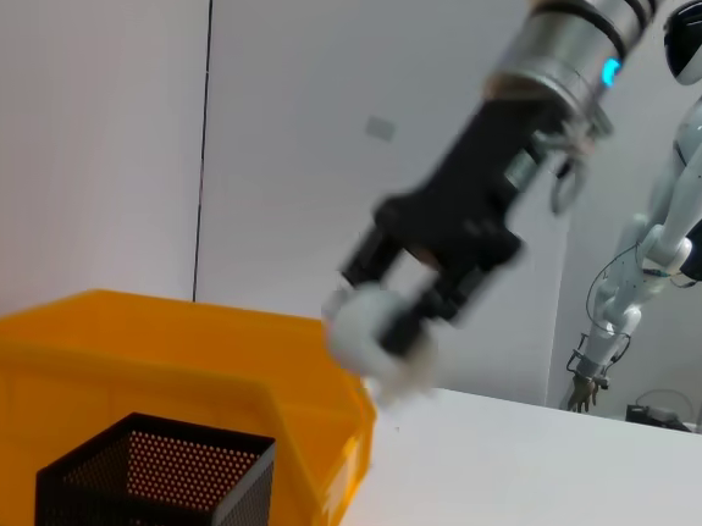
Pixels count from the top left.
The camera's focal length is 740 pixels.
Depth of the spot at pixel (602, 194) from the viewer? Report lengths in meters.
~2.667 m
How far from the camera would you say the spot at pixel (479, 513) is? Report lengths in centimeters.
~51.0 cm
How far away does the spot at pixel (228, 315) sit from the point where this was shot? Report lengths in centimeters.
~50.8 cm
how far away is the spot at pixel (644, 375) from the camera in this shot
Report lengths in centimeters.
~235.4 cm
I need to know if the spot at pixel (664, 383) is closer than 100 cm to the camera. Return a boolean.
false
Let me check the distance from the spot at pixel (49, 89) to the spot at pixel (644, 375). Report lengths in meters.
~2.177 m
